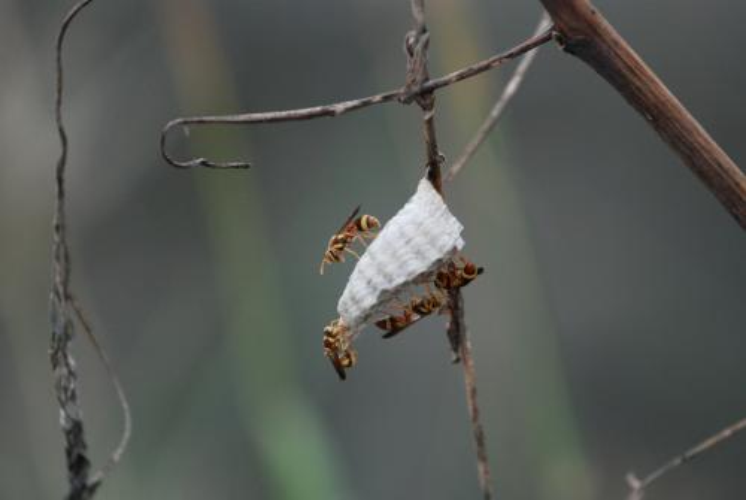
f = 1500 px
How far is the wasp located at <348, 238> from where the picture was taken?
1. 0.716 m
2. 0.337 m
2
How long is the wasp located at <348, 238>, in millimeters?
17 mm
